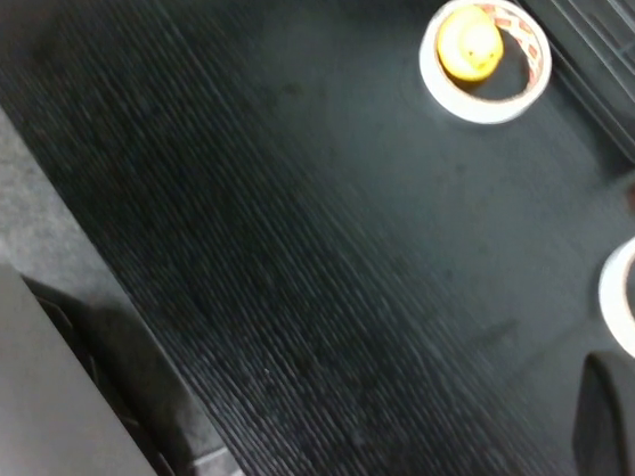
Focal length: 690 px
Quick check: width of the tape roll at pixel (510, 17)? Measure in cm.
Looks like 9.4 centimeters.
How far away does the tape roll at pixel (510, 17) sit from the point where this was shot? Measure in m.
It's 0.510 meters away.
